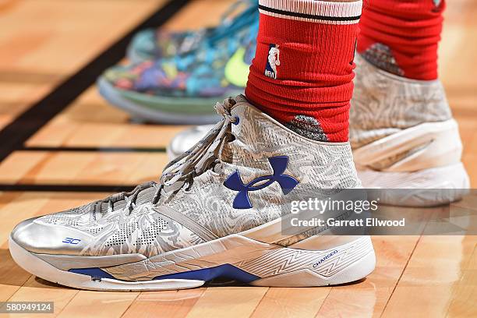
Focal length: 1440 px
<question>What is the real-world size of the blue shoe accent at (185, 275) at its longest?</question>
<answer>0.5ft</answer>
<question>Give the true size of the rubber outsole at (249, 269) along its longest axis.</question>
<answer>1.0ft</answer>
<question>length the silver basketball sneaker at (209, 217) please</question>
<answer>1.0ft</answer>
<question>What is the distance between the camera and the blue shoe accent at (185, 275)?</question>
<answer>4.0ft</answer>
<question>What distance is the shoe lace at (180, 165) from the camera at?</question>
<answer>4.1ft</answer>
